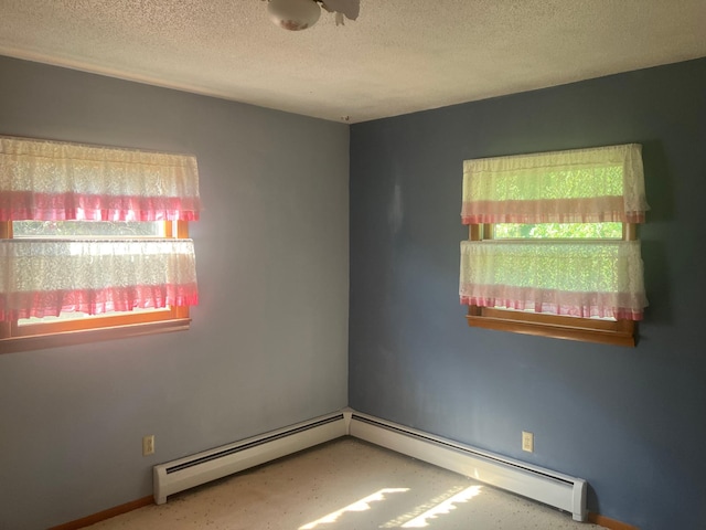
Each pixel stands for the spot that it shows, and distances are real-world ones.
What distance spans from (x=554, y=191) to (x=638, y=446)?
139 cm

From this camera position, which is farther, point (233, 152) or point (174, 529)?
point (233, 152)

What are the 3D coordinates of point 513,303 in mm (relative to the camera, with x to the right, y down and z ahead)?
(924, 219, 3168)

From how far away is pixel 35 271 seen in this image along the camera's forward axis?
2.60 m

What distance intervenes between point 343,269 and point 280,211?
0.74m

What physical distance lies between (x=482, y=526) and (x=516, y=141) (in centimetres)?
214

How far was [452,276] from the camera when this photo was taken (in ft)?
11.7

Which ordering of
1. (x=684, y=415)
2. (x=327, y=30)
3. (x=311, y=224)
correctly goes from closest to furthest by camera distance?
(x=327, y=30) → (x=684, y=415) → (x=311, y=224)

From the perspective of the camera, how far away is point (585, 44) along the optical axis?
7.82 feet

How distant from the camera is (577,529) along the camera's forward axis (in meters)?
2.85

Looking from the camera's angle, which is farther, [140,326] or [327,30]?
[140,326]

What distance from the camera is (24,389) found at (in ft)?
8.77

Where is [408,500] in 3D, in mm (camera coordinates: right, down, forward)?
(319, 1349, 3150)

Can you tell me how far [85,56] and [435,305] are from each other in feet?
8.05

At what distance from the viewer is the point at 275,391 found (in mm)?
3754

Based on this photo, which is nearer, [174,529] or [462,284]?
[174,529]

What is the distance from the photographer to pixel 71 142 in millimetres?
2752

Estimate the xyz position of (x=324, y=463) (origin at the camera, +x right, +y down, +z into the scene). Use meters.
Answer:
(-0.19, 1.32, 3.66)

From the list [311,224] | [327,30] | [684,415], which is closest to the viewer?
[327,30]

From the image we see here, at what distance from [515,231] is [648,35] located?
4.25 ft

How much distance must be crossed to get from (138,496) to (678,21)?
11.3 feet

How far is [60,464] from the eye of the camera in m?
2.79

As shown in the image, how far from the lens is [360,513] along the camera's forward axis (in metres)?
3.00
